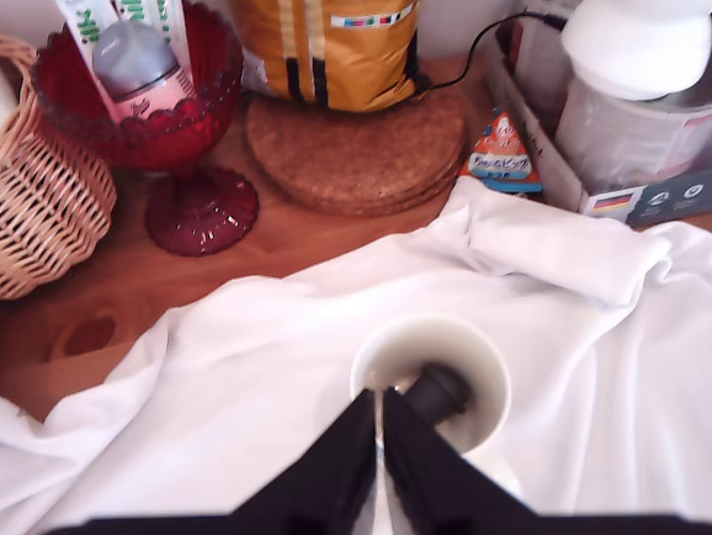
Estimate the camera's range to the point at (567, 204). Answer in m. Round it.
0.42
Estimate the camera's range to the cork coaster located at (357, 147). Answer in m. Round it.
0.46
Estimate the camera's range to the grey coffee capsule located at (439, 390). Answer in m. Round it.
0.33
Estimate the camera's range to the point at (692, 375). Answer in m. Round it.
0.36
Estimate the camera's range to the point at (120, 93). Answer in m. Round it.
0.33
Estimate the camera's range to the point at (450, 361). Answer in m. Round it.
0.33
